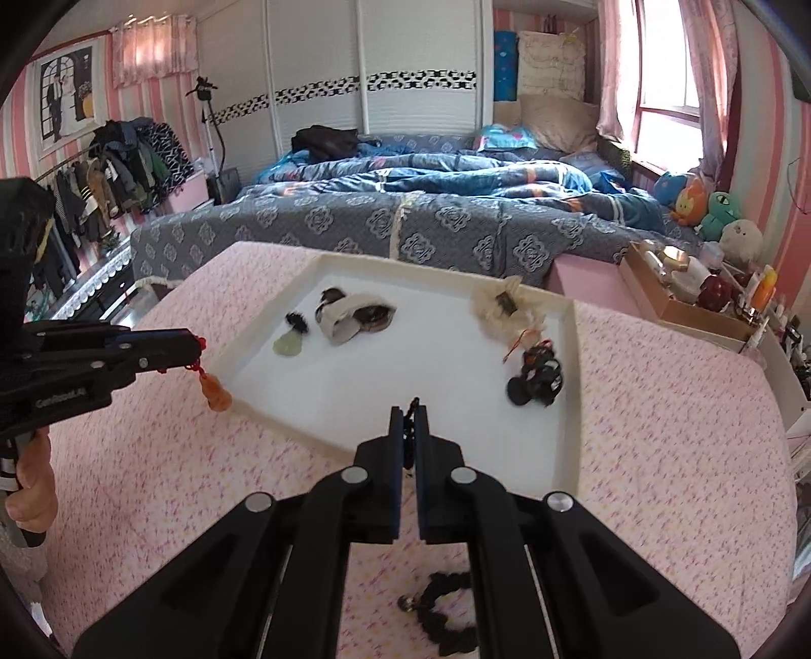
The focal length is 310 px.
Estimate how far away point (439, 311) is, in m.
0.36
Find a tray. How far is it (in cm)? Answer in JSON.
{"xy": [330, 397], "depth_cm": 27.6}
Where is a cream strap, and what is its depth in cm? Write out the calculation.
Location: (336, 328)
Edge pixels: (323, 333), (375, 295)
Apparent size = sqrt((375 - 323)^2 + (333 - 295)^2) = 64 px
Actual size: about 6.7 cm
Depth = focal length * actual size / apparent size = 310 * 6.7 / 64 = 32.5 cm
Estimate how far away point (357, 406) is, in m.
0.27
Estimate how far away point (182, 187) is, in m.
2.05
